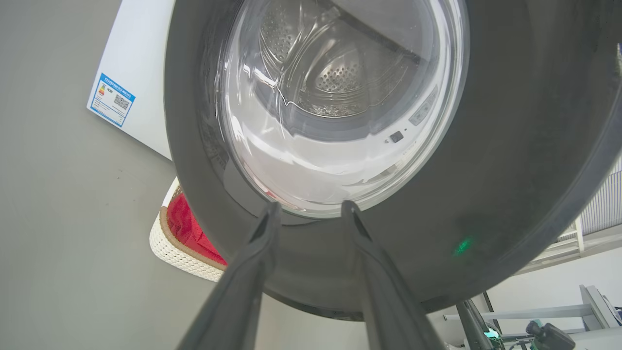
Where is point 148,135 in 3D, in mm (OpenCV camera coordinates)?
(-364, -75, 528)

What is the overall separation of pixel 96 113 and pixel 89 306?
1.230 feet

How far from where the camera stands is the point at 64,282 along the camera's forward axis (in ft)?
1.189

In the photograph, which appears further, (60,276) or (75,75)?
(75,75)

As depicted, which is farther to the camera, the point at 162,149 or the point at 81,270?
the point at 162,149

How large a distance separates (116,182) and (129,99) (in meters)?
0.175

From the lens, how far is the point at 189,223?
1.569 feet

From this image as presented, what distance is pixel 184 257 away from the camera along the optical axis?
44.0 cm

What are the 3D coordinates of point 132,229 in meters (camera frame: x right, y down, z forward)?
(-0.361, 0.122, 0.474)

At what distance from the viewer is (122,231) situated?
0.459 meters

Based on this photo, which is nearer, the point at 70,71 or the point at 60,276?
the point at 60,276

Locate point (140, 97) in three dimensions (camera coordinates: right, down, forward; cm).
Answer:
(-33.5, -14.1, 45.9)

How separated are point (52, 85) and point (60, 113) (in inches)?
2.80

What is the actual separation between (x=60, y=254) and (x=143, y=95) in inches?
12.21

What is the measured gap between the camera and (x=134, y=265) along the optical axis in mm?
448

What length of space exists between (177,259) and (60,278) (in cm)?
17.4

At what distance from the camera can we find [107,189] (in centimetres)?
46.9

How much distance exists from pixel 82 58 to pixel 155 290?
559 millimetres

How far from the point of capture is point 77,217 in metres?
0.413

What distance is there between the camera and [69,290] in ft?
1.189

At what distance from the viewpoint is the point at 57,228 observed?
0.384 m
